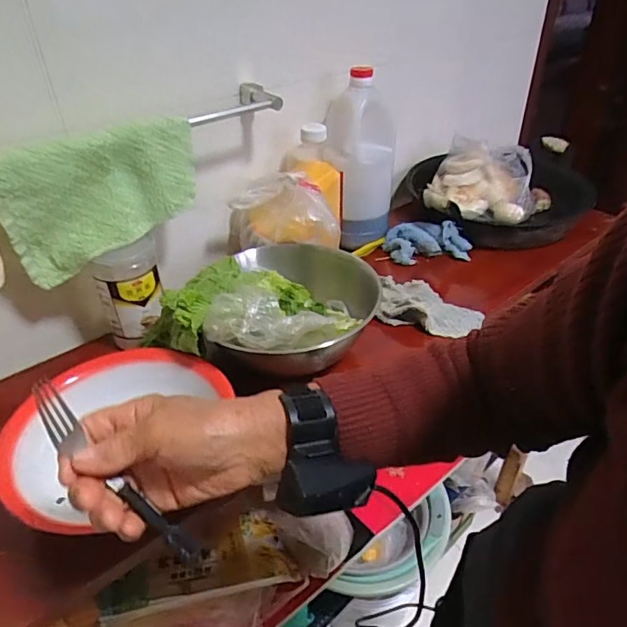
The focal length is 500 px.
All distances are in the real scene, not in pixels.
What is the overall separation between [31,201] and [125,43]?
0.452 m

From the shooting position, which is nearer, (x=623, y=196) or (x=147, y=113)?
(x=147, y=113)

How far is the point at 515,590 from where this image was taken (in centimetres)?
36.8

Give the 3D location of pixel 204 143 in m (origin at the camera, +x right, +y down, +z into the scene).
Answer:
(-0.150, -0.234, 0.692)

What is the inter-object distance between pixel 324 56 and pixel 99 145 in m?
0.364

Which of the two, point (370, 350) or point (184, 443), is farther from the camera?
point (370, 350)

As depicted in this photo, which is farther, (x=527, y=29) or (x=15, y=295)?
(x=527, y=29)

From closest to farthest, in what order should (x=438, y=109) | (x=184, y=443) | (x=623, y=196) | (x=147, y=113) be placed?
(x=184, y=443)
(x=147, y=113)
(x=438, y=109)
(x=623, y=196)

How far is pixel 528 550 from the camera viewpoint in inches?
14.89

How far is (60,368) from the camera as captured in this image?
67.2 cm

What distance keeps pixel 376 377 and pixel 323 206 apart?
1.317 ft

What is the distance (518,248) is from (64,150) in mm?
695

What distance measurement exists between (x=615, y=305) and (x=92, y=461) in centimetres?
32.5

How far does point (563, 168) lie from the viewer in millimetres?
949

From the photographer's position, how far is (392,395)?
15.18 inches

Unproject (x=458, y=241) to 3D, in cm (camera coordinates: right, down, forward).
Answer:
(24.4, -12.2, 84.4)

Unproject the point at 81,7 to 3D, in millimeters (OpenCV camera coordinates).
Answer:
(-397, -524, 860)

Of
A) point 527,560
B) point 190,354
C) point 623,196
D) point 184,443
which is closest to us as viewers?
point 184,443

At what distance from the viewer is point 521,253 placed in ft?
2.791

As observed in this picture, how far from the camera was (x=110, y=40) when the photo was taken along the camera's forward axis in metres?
0.866

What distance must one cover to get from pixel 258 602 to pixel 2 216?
60.7 cm

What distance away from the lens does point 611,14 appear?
3.452ft

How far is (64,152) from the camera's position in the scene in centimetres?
52.8
